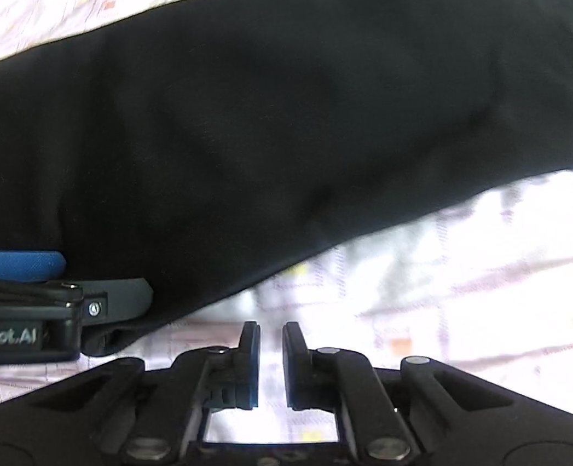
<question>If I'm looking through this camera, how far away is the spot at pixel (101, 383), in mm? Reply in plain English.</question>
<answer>The distance from the camera to the spot at pixel (101, 383) is 77 millimetres.</answer>
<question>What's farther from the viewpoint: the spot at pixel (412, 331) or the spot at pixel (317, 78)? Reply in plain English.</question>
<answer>Seen from the camera, of the spot at pixel (412, 331) and the spot at pixel (317, 78) the further one is the spot at pixel (317, 78).</answer>
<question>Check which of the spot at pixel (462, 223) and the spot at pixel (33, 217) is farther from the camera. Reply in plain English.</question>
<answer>Checking the spot at pixel (462, 223) against the spot at pixel (33, 217), the farther from the camera turns out to be the spot at pixel (33, 217).</answer>
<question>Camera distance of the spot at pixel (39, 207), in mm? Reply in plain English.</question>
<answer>Seen from the camera, the spot at pixel (39, 207) lies at a depth of 205 millimetres.</answer>
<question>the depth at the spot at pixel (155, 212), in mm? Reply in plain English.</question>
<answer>The distance from the camera to the spot at pixel (155, 212) comes out to 194 millimetres.</answer>
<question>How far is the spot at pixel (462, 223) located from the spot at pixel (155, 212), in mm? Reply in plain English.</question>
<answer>A string stretched from the spot at pixel (462, 223) to the spot at pixel (155, 212) would measure 149 millimetres.</answer>
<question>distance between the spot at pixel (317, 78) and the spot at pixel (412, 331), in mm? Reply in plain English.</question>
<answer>The distance separating the spot at pixel (317, 78) and the spot at pixel (412, 331) is roughly 133 millimetres.</answer>
